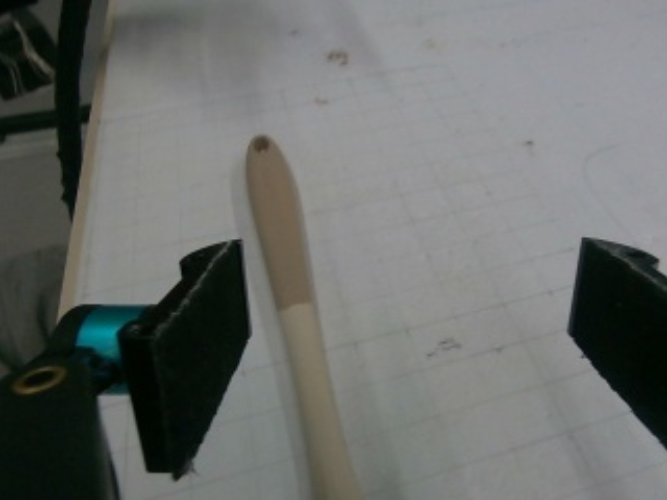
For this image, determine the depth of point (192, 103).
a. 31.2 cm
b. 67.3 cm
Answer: a. 31.2 cm
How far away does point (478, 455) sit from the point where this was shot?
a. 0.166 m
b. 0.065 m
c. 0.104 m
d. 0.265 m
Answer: a. 0.166 m
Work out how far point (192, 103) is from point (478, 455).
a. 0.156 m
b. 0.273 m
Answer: b. 0.273 m
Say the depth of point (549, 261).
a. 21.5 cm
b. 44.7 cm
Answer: a. 21.5 cm
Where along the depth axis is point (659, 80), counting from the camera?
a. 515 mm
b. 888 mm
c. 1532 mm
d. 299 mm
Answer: d. 299 mm
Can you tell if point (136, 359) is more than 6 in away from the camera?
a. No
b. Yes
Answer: a. No
